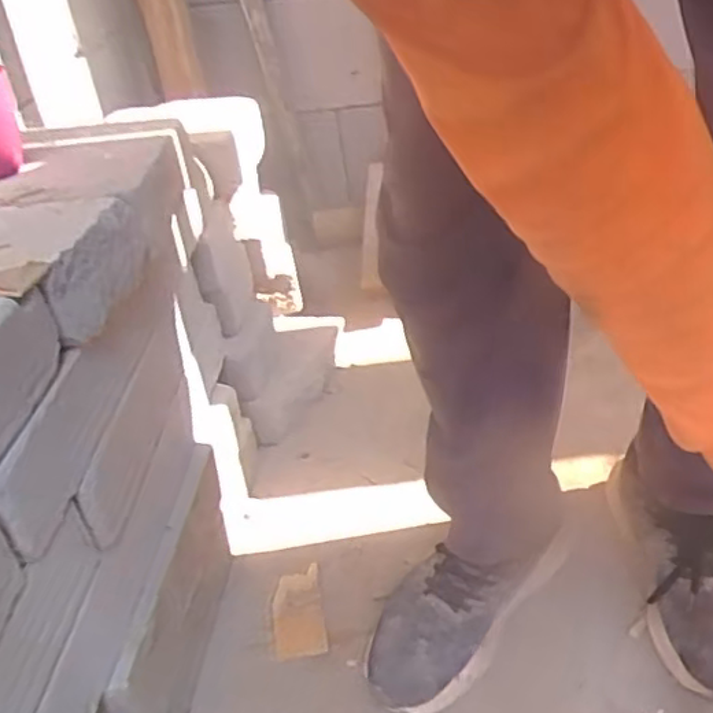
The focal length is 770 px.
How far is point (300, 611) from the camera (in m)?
0.81
